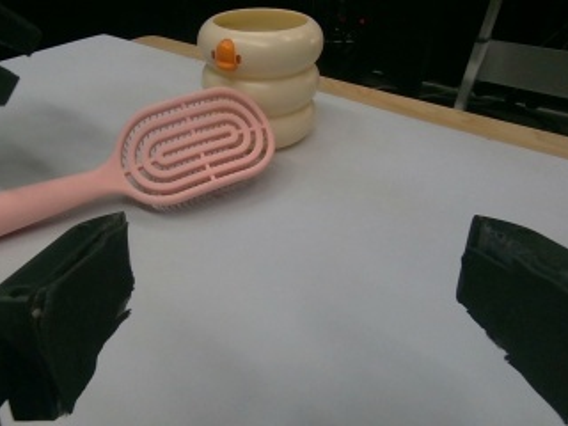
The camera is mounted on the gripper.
Which is nearer to us in this shot, the cup near <261, 71> or the spot at pixel <386, 311>?
The spot at pixel <386, 311> sits closer.

Find the depth of the spot at pixel <114, 155>. (in inches)
The depth is 10.4 inches.

Compute the depth of the spot at pixel <327, 288> in camera coordinates. (in inches)
About 8.9 inches.

i need the depth for the spot at pixel <66, 160>
(in inches)
The camera is 12.6 inches from the spot at pixel <66, 160>.

